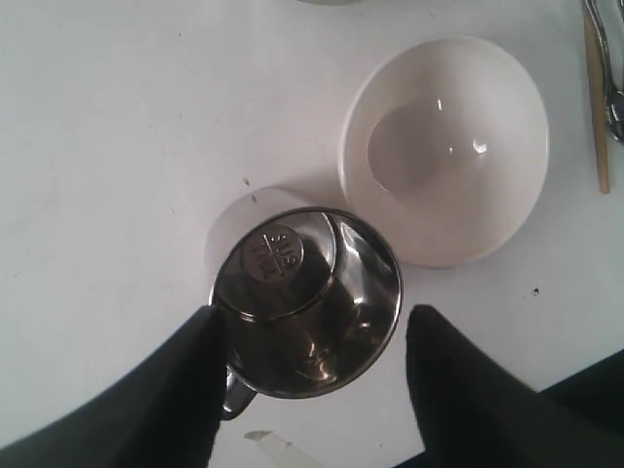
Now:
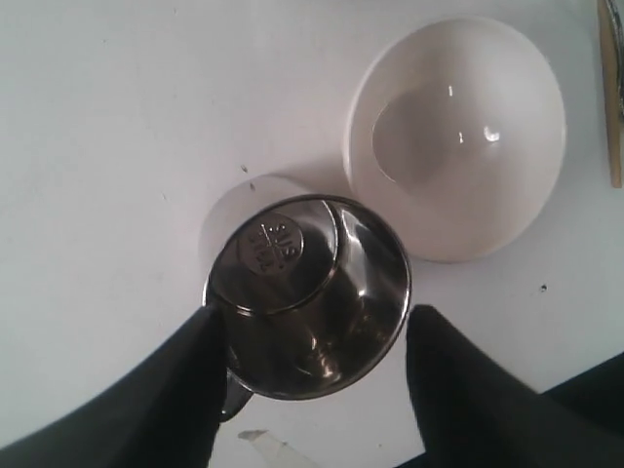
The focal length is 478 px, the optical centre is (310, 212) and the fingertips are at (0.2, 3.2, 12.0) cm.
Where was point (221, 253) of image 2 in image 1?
[225, 262]
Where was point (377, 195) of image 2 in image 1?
[372, 205]
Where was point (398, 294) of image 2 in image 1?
[391, 301]
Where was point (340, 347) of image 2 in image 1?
[337, 352]
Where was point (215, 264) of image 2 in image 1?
[220, 272]
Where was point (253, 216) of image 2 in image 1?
[256, 227]
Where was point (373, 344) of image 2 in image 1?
[368, 348]
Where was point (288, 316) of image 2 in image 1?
[288, 322]
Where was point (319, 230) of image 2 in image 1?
[318, 240]
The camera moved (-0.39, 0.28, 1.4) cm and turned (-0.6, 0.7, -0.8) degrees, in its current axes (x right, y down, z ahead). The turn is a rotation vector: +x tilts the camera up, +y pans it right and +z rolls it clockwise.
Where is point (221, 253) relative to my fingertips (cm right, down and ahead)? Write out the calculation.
Match in image 1: (225, 262)
Lens distortion: small
Without the rotation = (225, 262) rotated by (0.6, -0.7, 0.8) degrees = (218, 256)
Parallax in x = 218 − 221 = -3 px, too small to triangulate
Estimated depth ≈ 17.2 cm
Right of the camera = (x − centre x) × depth ÷ focal length = (221 − 310) × 17.2 ÷ 478 = -3.2 cm
Down from the camera = (y − centre y) × depth ÷ focal length = (253 − 212) × 17.2 ÷ 478 = 1.5 cm
From the fingertips = (right, down, depth) − fingertips = (-3.2, 1.5, 17.2) − (0.2, 3.2, 12.0) = (-3.4, -1.7, 5.2) cm
Between the fingers? no
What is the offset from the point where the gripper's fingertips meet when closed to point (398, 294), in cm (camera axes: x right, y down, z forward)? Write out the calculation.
Match in image 1: (391, 301)
Lens distortion: small
Without the rotation = (391, 301) rotated by (0.6, -0.7, 0.8) degrees = (384, 297)
Parallax in x = 384 − 398 = -14 px
Pixels from centre = 384 − 310 = 74 px
Depth = (focal length × move right − pixels from centre × move ahead) ÷ parallax = (478 × (-0.39) − 74 × 1.4) ÷ (-14) = (-186.42 − 103.6) ÷ (-14) = -290.02 ÷ (-14) = 20.7 cm
Right of the camera = (x − centre x) × depth ÷ focal length = (398 − 310) × 20.7 ÷ 478 = 3.8 cm
Down from the camera = (y − centre y) × depth ÷ focal length = (294 − 212) × 20.7 ÷ 478 = 3.6 cm
From the fingertips = (right, down, depth) − fingertips = (3.8, 3.6, 20.7) − (0.2, 3.2, 12.0) = (3.6, 0.4, 8.7) cm
Between the fingers? no
